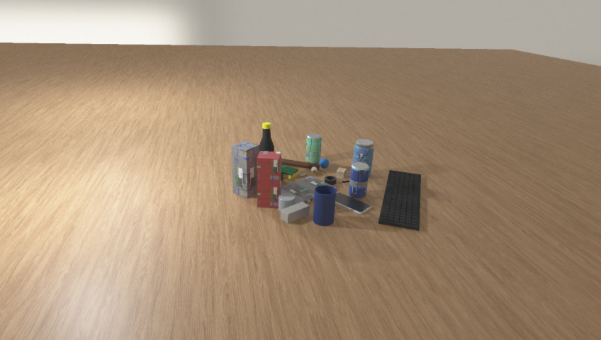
Tell me the distance between the camera and the box at 244,168. Answer: 1.4 m
What's the as-the-crow-flies distance from the jar at 363,152 to the box at 244,168? Answer: 0.5 m
Is the block at 295,212 nearer the camera than the jar at 363,152, or is it the reverse? Answer: the block
what is distance of point 305,175 to the camera Answer: 1.6 m
Next: point 285,233 or point 340,194, which is closer to the camera? Answer: point 285,233
